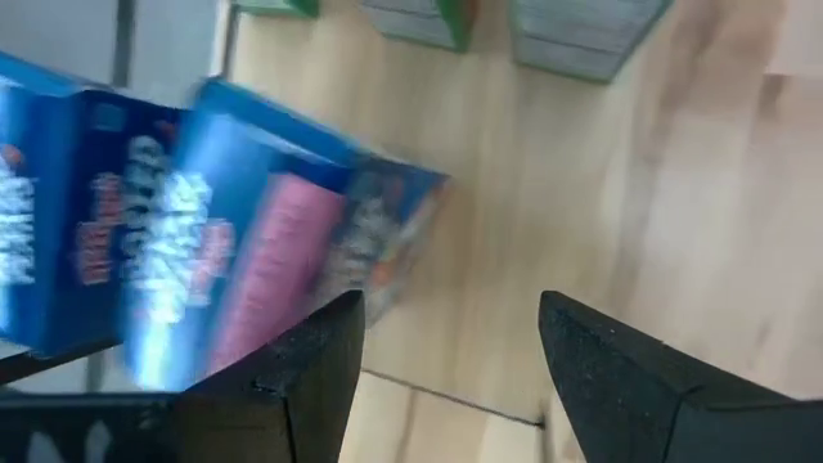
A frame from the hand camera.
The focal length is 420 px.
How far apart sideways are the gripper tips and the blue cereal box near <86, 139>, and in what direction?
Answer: 0.093 m left
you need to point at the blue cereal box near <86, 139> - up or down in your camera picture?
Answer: up
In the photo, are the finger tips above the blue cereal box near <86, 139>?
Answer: no
